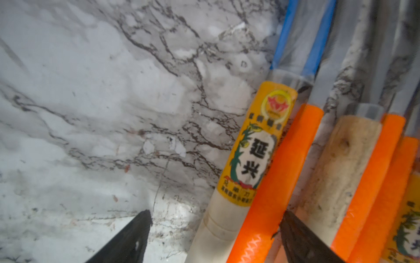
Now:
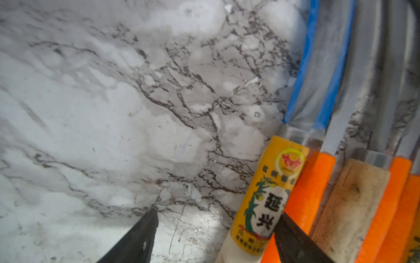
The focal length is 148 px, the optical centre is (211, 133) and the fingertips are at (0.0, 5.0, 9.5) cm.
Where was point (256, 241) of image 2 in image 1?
[240, 190]
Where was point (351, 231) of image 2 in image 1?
[340, 187]
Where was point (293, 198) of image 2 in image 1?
[280, 152]
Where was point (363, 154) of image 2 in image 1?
[354, 107]
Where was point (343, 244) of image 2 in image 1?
[332, 201]
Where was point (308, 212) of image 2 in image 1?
[294, 166]
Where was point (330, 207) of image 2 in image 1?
[319, 166]
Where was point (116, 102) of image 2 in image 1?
[96, 42]
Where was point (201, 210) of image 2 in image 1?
[185, 166]
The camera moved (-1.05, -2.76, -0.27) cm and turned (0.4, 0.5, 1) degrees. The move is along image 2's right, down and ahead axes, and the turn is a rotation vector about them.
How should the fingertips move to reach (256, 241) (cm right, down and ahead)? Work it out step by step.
Match in image 1: (240, 190)
Lens distortion: small
With the camera's turn undone = (240, 190) rotated by (-0.4, -0.5, -1) degrees = (240, 191)
Disparity in y = 191 - 241 = -50 px
Pixels from centre = 191 - 133 = 58 px
Depth = (focal length * move down - pixels from centre * move ahead) / disparity = (148 * (-2.76) - 58 * (-0.27)) / (-50) = (-408.48 - (-15.66)) / (-50) = -392.82 / (-50) = 7.9 cm
Right of the camera ~ 2.3 cm
Down from the camera ~ 5.4 cm
From the fingertips = (right, down, depth) - fingertips = (2.3, 5.4, 7.9) - (0.0, 5.0, 9.5) = (2.3, 0.4, -1.6) cm
Between the fingers? maybe
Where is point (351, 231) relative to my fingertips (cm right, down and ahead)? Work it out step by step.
Match in image 1: (340, 187)
Lens distortion: small
With the camera's turn undone = (340, 187) rotated by (-0.4, -0.5, -1) degrees = (339, 186)
Disparity in y = 186 - 231 = -45 px
Pixels from centre = 186 - 133 = 53 px
Depth = (focal length * move down - pixels from centre * move ahead) / disparity = (148 * (-2.76) - 53 * (-0.27)) / (-45) = (-408.48 - (-14.31)) / (-45) = -394.17 / (-45) = 8.8 cm
Right of the camera ~ 8.4 cm
Down from the camera ~ 5.4 cm
From the fingertips = (right, down, depth) - fingertips = (8.4, 5.4, 8.8) - (0.0, 5.0, 9.5) = (8.4, 0.4, -0.7) cm
Between the fingers? no
